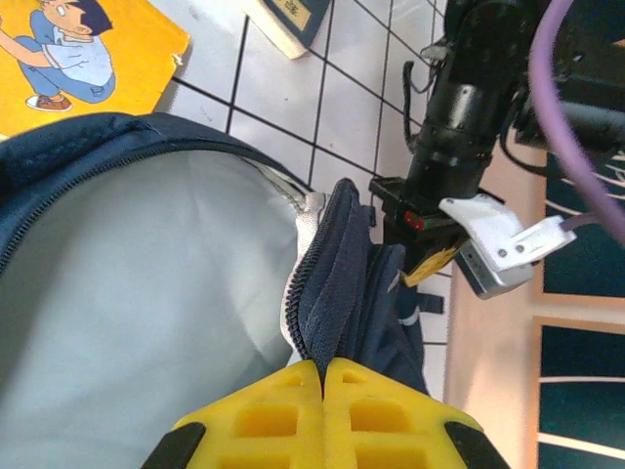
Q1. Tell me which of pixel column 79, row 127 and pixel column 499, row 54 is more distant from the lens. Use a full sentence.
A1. When pixel column 79, row 127 and pixel column 499, row 54 are compared by camera distance, the farther is pixel column 499, row 54.

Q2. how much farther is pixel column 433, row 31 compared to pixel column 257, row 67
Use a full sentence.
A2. The depth of pixel column 433, row 31 exceeds that of pixel column 257, row 67 by 8.5 inches.

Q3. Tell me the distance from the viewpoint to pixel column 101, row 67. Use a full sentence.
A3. In this image, the depth of pixel column 101, row 67 is roughly 10.1 inches.

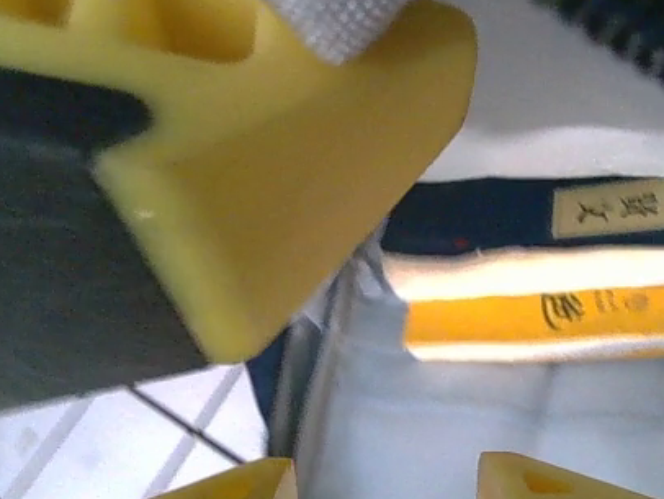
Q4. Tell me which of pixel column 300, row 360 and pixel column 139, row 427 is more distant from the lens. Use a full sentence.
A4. When pixel column 300, row 360 and pixel column 139, row 427 are compared by camera distance, the farther is pixel column 139, row 427.

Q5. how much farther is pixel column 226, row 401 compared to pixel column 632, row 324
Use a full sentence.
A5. The depth of pixel column 226, row 401 exceeds that of pixel column 632, row 324 by 4.9 inches.

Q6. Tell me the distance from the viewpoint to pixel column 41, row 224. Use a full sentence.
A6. In this image, the depth of pixel column 41, row 224 is roughly 1.8 inches.

